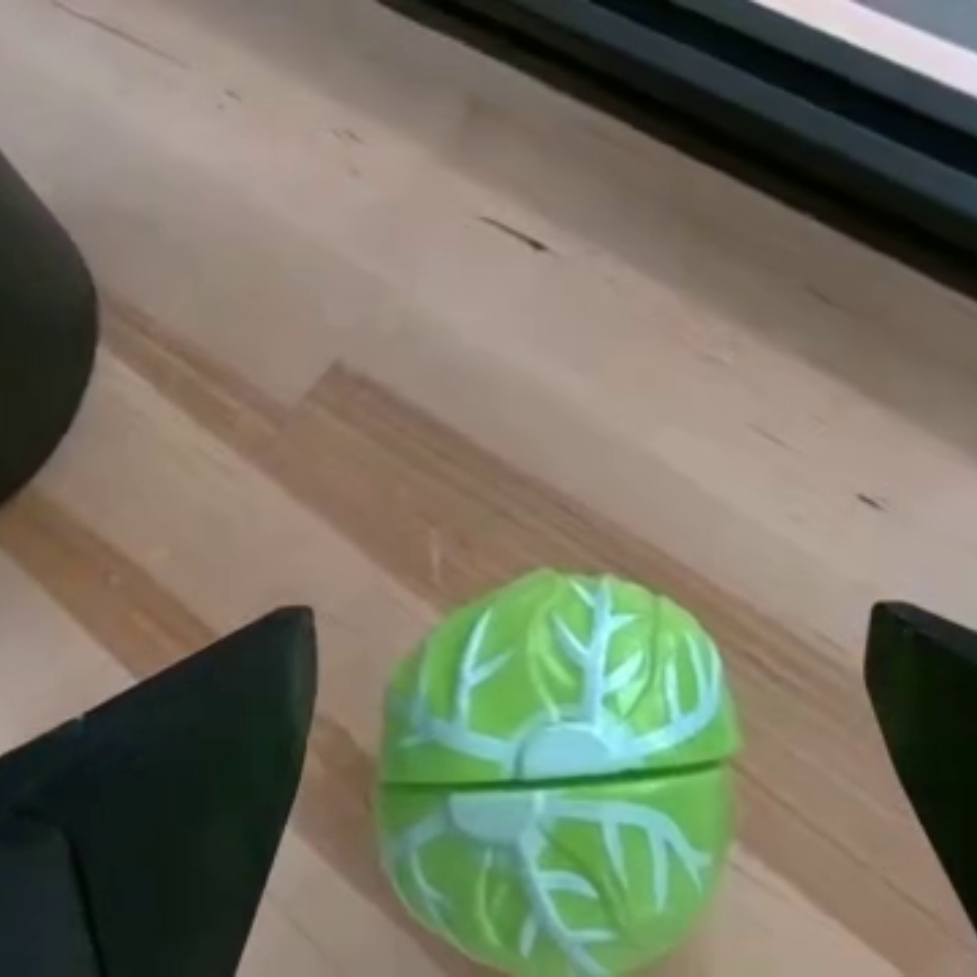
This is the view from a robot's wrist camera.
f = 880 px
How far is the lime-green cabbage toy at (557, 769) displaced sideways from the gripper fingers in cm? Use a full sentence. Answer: In the left-right direction, the lime-green cabbage toy at (557, 769) is displaced from the claw by 0.6 cm left.
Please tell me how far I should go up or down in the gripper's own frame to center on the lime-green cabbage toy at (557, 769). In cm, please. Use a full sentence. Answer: To line the gripper up with the lime-green cabbage toy at (557, 769) in its own frame, it must move 1.2 cm down.
